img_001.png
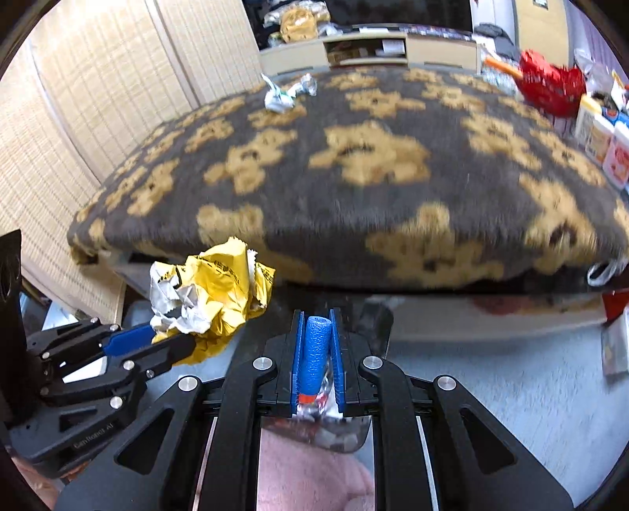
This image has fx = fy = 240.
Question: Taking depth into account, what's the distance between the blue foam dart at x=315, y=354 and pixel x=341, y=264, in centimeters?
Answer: 12.6 cm

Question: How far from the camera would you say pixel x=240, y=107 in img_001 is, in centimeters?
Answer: 43.0 cm

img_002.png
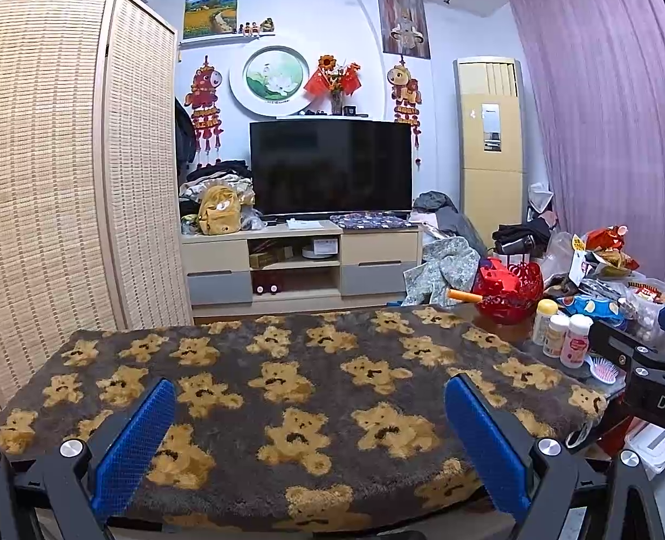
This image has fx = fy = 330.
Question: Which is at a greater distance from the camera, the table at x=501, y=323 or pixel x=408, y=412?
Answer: The table at x=501, y=323

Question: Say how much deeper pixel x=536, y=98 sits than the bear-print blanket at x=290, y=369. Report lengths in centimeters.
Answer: 123.3 cm

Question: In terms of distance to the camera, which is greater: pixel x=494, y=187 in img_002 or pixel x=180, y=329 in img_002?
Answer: Pixel x=494, y=187 in img_002

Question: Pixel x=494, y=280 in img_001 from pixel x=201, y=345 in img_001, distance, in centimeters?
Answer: 27.0 cm

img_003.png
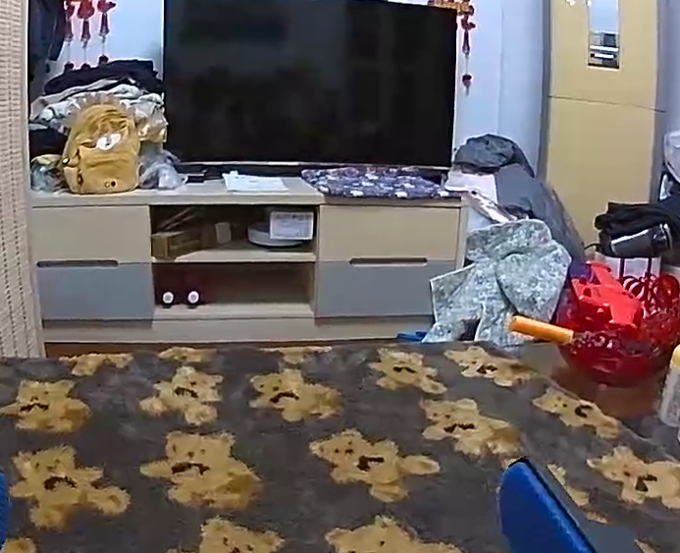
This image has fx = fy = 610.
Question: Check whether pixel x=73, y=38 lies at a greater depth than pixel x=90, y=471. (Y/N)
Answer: Y

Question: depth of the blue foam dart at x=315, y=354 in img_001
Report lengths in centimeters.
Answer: 10.4 cm

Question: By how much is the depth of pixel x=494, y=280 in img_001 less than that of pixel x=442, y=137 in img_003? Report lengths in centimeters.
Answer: 204.3 cm

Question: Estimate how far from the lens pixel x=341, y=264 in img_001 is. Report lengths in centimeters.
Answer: 22.2 cm

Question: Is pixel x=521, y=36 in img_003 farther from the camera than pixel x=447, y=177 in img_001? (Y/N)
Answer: Y

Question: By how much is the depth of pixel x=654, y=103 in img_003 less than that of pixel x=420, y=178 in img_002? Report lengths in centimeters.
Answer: 42.3 cm

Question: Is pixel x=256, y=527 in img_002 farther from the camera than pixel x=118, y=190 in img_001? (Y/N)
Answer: N

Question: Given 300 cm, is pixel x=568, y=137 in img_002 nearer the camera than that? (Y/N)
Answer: Y

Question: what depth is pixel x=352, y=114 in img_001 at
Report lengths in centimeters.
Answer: 27.9 cm

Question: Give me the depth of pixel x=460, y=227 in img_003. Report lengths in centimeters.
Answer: 194.1 cm

